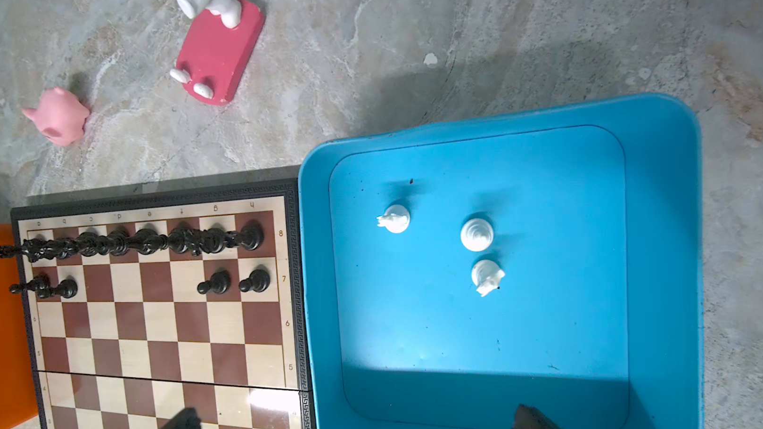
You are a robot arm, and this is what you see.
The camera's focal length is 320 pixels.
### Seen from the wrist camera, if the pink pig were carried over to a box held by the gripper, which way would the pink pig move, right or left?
Right

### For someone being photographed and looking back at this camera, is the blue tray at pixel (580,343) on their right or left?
Left

